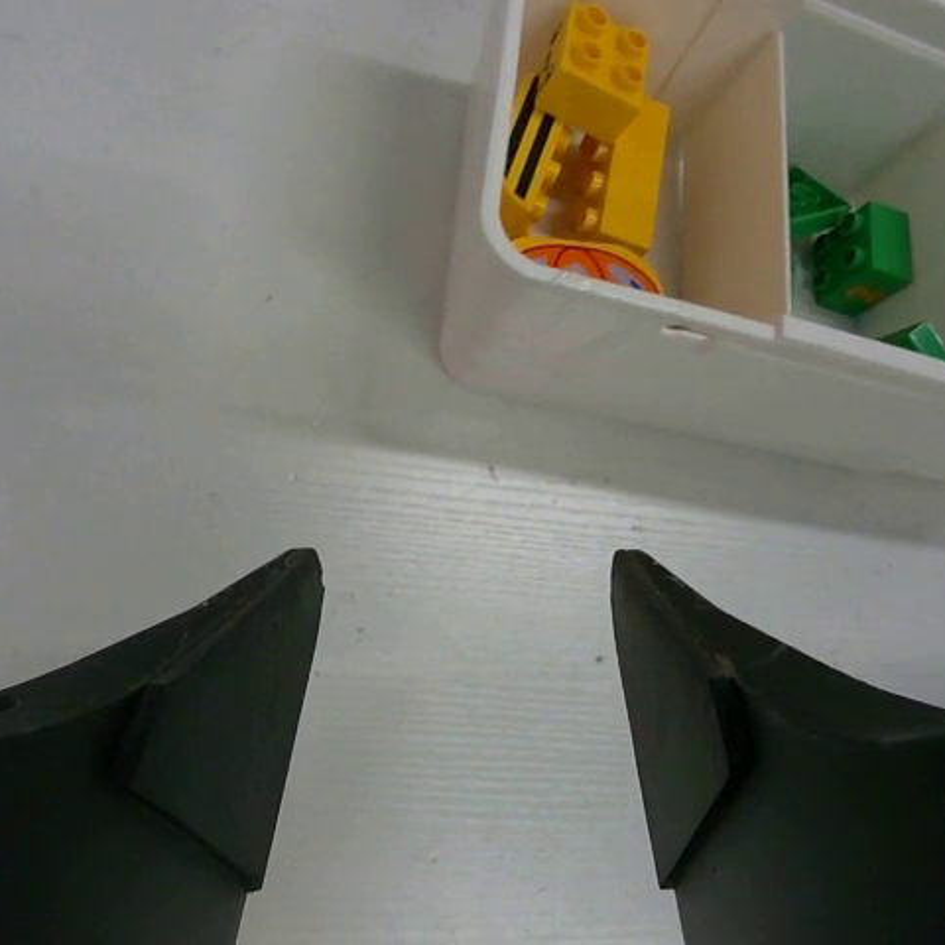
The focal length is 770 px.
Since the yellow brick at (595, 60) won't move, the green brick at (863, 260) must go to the left in the image to meet it.
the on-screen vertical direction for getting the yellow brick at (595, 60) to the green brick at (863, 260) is down
